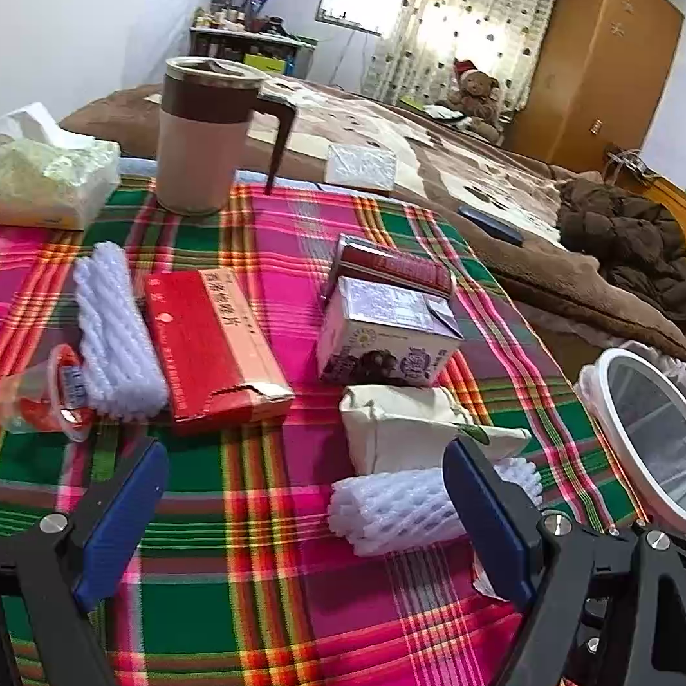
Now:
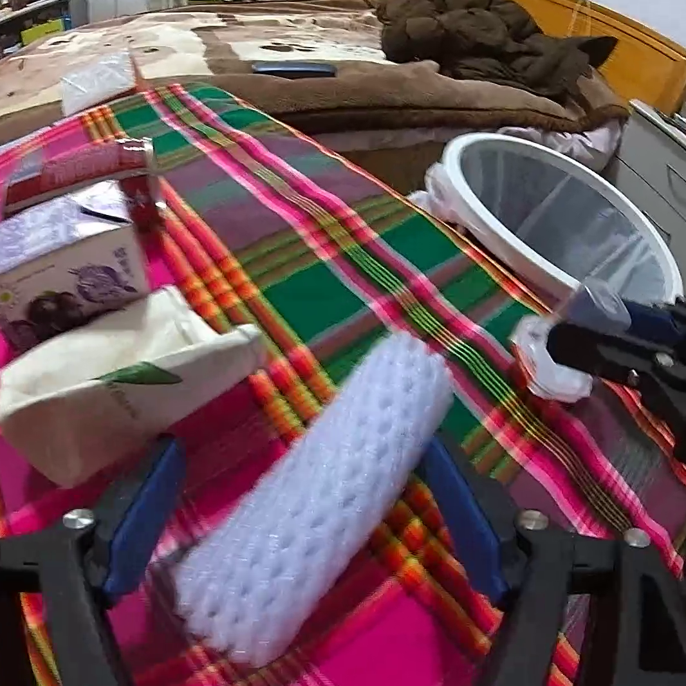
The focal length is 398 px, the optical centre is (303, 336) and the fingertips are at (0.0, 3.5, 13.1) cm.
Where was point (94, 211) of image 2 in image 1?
[440, 318]
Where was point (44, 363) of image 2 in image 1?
[381, 397]
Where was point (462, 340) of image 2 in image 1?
[585, 491]
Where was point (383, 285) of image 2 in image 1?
[552, 440]
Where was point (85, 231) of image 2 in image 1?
[436, 329]
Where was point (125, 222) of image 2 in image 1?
[459, 337]
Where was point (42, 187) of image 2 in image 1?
[375, 264]
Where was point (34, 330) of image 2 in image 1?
[354, 368]
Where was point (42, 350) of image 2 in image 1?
[378, 387]
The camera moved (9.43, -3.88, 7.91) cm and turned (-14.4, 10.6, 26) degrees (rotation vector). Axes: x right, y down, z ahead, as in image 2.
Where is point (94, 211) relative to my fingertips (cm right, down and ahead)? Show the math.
Same point in image 1: (440, 318)
Lens distortion: too large to triangulate
Estimated depth ≈ 13.2 cm
Right of the camera ≈ -8.0 cm
Down from the camera ≈ -4.8 cm
Offset = (right, down, depth) − fingertips = (-8.0, -4.8, 13.2) − (0.0, 3.5, 13.1) = (-8.0, -8.3, 0.1) cm
Between the fingers? no
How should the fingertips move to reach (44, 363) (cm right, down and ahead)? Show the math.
Same point in image 1: (381, 397)
Lens distortion: too large to triangulate
Estimated depth ≈ 11.8 cm
Right of the camera ≈ -9.1 cm
Down from the camera ≈ 0.9 cm
Offset = (right, down, depth) − fingertips = (-9.1, 0.9, 11.8) − (0.0, 3.5, 13.1) = (-9.1, -2.6, -1.3) cm
Between the fingers? no
